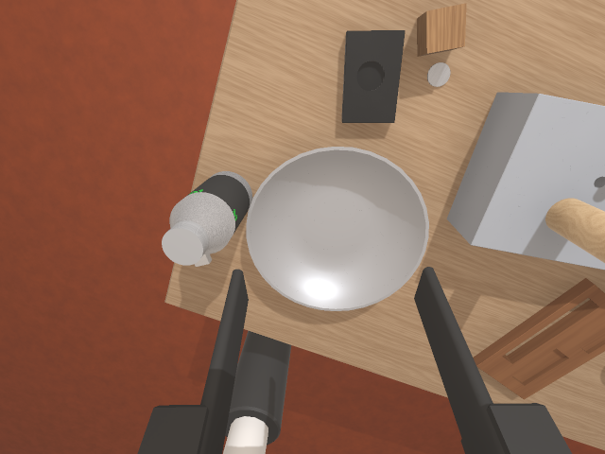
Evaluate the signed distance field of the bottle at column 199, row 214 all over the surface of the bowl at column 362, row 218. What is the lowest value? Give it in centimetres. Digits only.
0.3
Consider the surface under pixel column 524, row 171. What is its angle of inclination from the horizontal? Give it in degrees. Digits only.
0
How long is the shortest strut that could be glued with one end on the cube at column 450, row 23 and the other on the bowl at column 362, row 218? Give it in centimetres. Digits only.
8.3
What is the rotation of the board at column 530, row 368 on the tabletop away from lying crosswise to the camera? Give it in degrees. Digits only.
53
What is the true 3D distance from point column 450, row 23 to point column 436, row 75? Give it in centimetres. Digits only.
4.3
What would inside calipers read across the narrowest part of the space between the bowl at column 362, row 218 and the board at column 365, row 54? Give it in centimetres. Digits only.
2.7
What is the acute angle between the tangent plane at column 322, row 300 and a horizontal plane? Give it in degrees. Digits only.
55
